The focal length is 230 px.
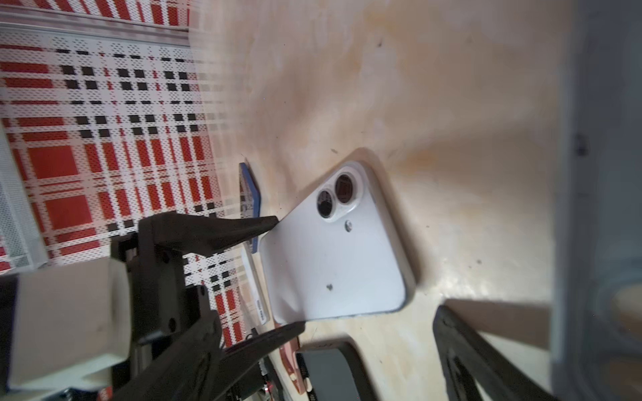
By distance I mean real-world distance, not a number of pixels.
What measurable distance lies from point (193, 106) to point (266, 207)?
0.574 m

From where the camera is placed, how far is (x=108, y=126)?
579 mm

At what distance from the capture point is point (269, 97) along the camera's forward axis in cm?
21.1

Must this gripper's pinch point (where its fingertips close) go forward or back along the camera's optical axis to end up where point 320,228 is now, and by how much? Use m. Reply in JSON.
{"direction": "forward", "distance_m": 0.045}

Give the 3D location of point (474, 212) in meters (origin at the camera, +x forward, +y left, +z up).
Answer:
(0.077, -0.051, -0.005)

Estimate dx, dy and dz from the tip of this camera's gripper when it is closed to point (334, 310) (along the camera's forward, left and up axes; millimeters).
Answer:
(42, -7, -15)

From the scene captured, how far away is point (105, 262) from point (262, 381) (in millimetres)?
508

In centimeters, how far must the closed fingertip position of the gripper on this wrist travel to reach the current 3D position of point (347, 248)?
3.8

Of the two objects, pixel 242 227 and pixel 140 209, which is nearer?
pixel 242 227

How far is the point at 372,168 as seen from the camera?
0.114 metres

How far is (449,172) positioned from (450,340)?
0.058 meters

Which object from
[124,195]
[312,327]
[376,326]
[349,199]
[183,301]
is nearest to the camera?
[349,199]

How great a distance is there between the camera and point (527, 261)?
6.7cm

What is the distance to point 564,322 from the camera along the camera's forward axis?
0.203 feet

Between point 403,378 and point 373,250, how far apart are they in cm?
7.5

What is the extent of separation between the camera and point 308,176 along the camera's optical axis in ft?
0.571

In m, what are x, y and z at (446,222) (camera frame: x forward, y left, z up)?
(0.086, -0.046, -0.009)

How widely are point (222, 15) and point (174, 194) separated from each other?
0.530 metres

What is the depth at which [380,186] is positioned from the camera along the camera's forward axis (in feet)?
0.366

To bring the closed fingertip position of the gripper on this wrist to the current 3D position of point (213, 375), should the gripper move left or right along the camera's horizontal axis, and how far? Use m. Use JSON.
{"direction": "left", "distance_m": 0.043}

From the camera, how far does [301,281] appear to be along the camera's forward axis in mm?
163

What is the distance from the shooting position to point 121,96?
0.591 metres

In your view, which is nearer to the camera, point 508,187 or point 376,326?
point 508,187

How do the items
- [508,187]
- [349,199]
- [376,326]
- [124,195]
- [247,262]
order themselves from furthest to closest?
[124,195] → [247,262] → [376,326] → [349,199] → [508,187]

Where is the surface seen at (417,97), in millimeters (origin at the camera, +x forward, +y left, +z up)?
(86, -35, 35)

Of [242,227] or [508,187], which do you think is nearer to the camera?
[508,187]

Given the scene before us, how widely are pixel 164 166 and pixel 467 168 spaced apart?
0.769m
